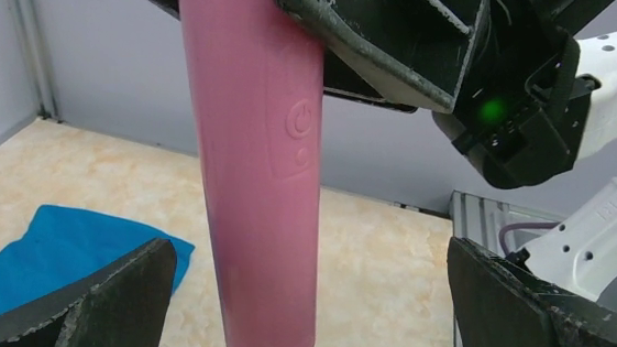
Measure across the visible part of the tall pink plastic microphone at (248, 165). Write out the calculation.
Actual span ≈ 3.0 cm
Endpoints: (202, 172), (319, 156)
Span in the image = √((319 − 202)² + (172 − 156)²) = 118 px
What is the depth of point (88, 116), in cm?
85.4
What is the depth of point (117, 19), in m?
0.727
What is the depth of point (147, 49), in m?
0.745
